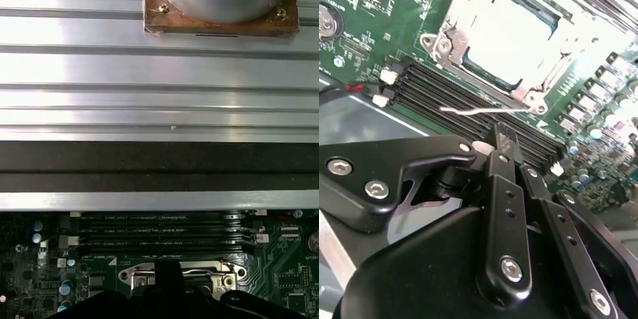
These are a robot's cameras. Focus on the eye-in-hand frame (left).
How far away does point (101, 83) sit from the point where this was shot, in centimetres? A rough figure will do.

~26 centimetres

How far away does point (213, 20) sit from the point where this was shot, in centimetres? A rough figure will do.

~26 centimetres

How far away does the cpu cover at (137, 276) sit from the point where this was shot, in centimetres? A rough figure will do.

~20 centimetres

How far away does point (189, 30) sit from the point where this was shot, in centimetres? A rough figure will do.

~26 centimetres

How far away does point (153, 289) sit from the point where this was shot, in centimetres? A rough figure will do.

~11 centimetres

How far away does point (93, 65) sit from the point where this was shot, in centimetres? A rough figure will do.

~26 centimetres

